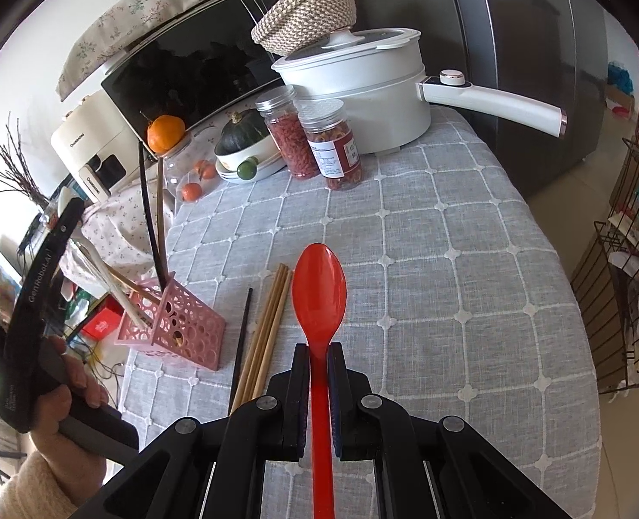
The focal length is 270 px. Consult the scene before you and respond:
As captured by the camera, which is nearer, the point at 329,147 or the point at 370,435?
the point at 370,435

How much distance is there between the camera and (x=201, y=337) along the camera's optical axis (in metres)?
0.251

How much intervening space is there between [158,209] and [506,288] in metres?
0.319

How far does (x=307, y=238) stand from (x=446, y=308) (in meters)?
0.184

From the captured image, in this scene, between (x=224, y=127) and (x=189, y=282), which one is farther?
(x=224, y=127)

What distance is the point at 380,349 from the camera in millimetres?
219

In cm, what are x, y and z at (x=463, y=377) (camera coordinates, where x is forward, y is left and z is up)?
(17.7, -11.8, -9.4)

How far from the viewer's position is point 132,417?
251 mm

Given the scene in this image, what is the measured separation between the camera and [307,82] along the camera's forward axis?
0.964ft

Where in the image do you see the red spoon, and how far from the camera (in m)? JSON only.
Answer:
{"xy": [319, 289], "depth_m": 0.120}

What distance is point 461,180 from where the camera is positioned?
0.300 metres

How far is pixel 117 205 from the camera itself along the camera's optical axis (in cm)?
52.4

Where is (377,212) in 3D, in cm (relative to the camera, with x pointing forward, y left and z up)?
(31.4, -7.1, 5.8)

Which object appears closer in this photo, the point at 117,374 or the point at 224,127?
the point at 224,127

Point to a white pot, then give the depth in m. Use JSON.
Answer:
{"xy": [361, 89], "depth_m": 0.286}

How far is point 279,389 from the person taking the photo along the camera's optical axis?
0.275 ft

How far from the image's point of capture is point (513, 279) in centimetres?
20.6

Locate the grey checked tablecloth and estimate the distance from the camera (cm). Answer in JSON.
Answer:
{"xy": [447, 248], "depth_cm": 25.4}

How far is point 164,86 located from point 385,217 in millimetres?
516

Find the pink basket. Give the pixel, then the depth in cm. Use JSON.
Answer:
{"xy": [176, 321], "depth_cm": 22.3}

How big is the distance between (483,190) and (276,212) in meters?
0.284
